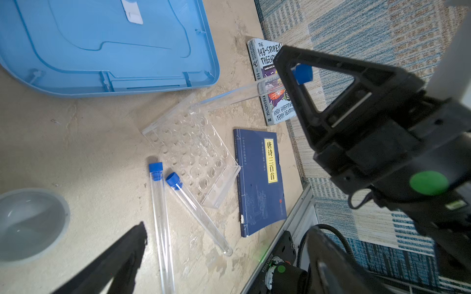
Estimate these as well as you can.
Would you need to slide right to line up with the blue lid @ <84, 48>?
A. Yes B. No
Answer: B.
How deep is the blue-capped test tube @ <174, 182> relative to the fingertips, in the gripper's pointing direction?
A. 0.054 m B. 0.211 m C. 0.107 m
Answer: C.
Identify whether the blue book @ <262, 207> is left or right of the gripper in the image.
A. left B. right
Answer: B.
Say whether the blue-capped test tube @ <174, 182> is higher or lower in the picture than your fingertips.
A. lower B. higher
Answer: B.
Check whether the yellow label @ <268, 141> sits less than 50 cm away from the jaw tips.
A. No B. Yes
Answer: B.
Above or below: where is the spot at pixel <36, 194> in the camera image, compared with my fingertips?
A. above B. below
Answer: A.
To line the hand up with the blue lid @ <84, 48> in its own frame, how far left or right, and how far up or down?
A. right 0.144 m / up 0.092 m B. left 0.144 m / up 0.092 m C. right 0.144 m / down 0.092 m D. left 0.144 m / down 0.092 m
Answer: B.
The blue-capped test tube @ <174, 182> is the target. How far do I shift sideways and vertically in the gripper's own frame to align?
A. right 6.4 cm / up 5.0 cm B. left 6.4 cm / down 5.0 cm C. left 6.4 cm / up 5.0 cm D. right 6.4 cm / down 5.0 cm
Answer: B.
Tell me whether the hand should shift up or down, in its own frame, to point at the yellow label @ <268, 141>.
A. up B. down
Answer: B.
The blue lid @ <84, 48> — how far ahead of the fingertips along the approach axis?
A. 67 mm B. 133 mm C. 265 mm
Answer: B.
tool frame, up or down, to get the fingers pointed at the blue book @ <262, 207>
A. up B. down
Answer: B.
